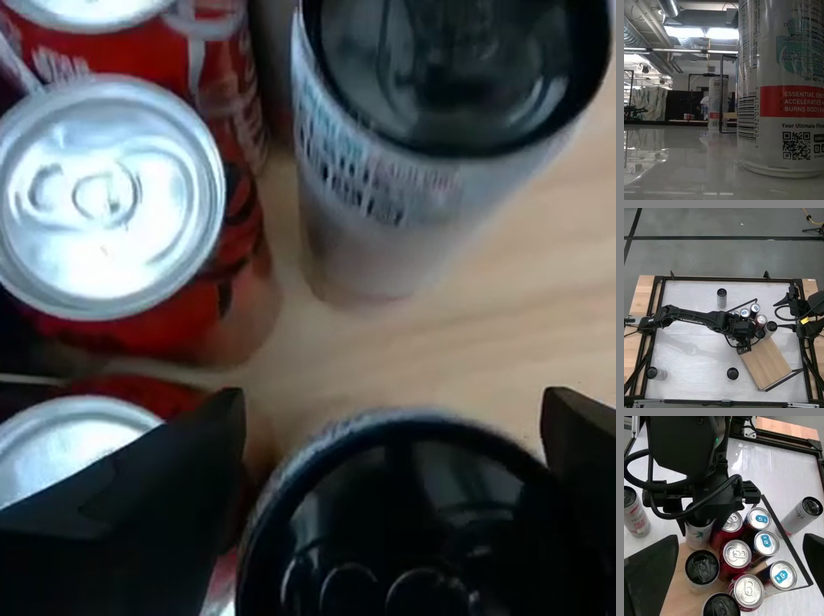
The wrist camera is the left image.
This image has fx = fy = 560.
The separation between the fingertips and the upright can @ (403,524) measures 3 cm.
